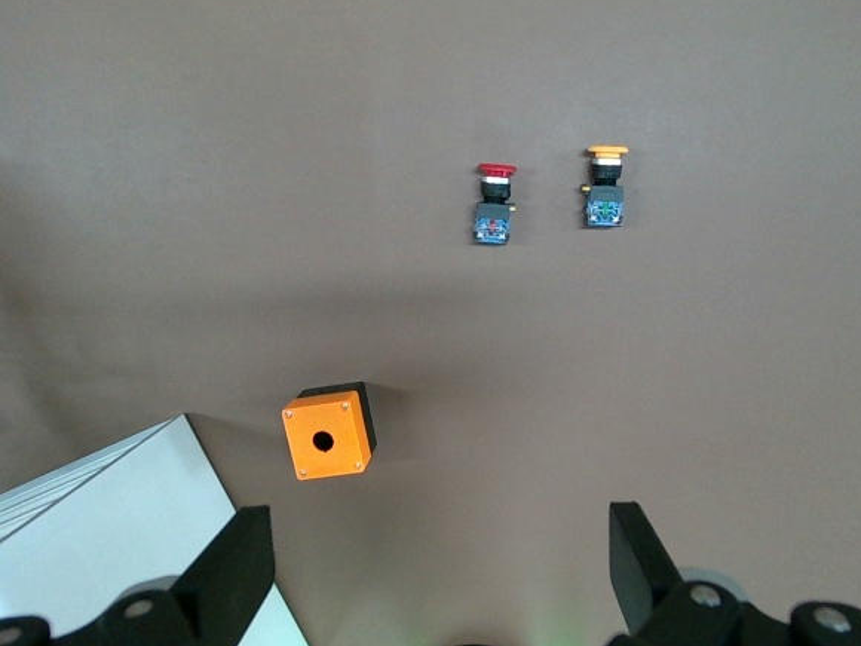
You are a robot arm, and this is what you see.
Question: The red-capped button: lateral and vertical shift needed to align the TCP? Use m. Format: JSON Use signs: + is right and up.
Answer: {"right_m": 0.029, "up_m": 0.144}

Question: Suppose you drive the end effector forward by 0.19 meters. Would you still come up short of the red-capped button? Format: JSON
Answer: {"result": true}

